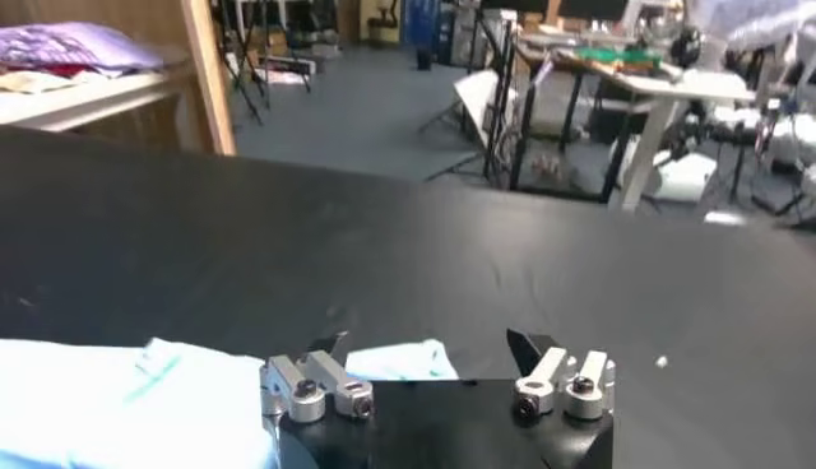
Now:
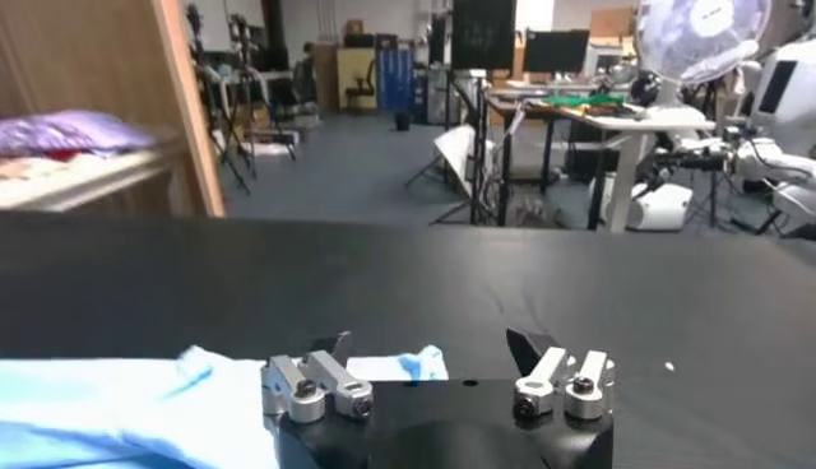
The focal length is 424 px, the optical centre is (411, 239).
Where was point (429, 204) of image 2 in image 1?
[441, 151]
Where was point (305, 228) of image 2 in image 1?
[308, 175]
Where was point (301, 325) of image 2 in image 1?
[294, 281]
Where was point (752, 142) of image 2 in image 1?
[792, 119]
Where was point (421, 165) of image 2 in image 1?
[438, 109]
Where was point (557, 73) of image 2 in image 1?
[594, 21]
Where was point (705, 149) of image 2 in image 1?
[739, 123]
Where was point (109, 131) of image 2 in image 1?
[113, 48]
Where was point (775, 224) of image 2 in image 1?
[798, 208]
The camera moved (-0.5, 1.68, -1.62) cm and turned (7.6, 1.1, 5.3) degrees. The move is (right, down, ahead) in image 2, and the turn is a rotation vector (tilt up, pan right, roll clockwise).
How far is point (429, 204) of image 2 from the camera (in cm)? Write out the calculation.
In image 1: (441, 151)
Lens distortion: small
Without the rotation = (441, 151) rotated by (-7.6, -1.1, -5.3) degrees = (427, 206)
Disparity in x = 427 − 429 = -2 px, too small to triangulate
Estimated depth ≈ 301.2 cm
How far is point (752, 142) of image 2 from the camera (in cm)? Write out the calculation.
In image 1: (792, 119)
Lens distortion: small
Without the rotation = (792, 119) rotated by (-7.6, -1.1, -5.3) degrees = (756, 147)
Disparity in y = 147 − 142 = 5 px, too small to triangulate
Estimated depth ≈ 118.9 cm
